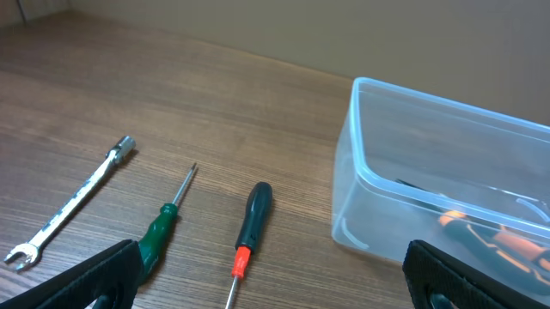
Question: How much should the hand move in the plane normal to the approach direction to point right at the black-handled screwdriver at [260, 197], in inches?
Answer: 0.5 in to the left / 3.3 in down

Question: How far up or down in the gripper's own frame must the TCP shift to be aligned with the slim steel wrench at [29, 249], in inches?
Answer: 3.2 in down

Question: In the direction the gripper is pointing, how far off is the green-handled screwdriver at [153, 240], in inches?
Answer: around 3.8 in

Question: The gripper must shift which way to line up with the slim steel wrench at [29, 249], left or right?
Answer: left

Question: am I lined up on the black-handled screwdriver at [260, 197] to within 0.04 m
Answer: no

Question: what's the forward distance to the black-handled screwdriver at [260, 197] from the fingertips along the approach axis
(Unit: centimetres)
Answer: around 15.3 cm

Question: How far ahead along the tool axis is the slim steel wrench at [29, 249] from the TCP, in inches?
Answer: around 3.2 in

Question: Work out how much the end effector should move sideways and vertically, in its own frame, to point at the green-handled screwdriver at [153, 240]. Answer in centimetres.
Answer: 9.6 cm to the left / 8.6 cm down

